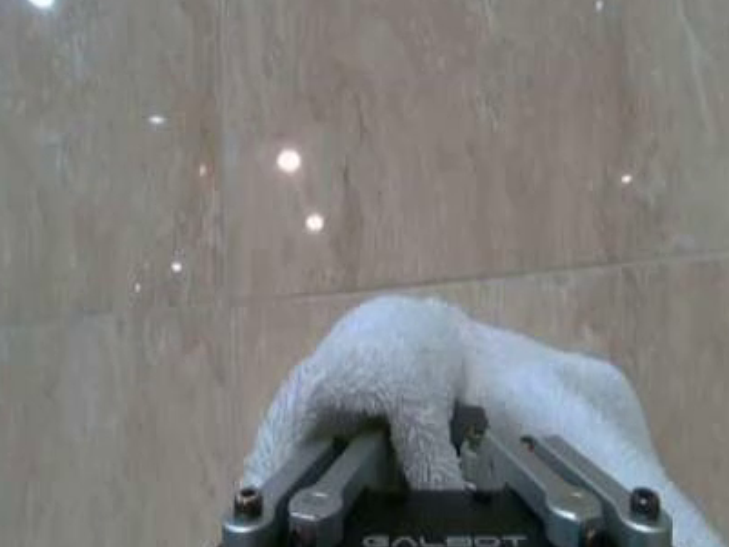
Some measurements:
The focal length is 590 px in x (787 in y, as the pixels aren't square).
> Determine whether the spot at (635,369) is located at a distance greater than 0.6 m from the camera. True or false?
False
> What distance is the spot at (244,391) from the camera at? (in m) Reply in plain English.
Roughly 0.326 m.
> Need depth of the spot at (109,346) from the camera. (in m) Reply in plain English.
Around 0.334 m.
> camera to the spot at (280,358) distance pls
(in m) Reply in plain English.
About 0.324 m.
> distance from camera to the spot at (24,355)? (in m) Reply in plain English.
0.338 m.
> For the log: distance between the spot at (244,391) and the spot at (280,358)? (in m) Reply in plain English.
About 0.024 m apart.
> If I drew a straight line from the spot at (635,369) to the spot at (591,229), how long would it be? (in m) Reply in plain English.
approx 0.060 m
